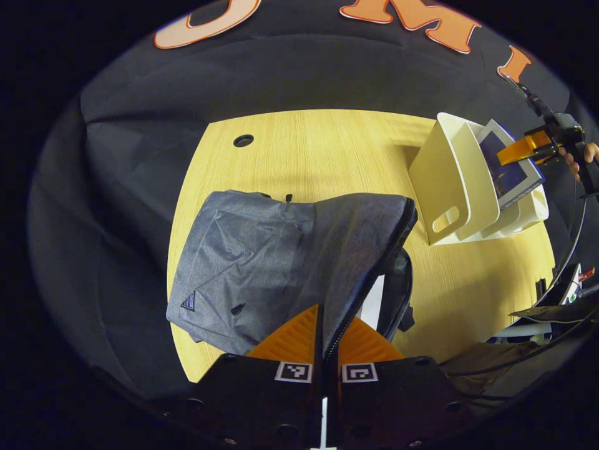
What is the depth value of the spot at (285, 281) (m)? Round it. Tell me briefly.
Approximately 0.30 m.
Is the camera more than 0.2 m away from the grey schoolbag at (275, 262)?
Yes
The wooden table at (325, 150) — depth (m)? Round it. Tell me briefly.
About 0.46 m.
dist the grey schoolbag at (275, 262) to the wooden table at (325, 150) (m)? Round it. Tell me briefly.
roughly 0.33 m
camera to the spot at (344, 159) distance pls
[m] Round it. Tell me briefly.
Its depth is about 0.45 m.
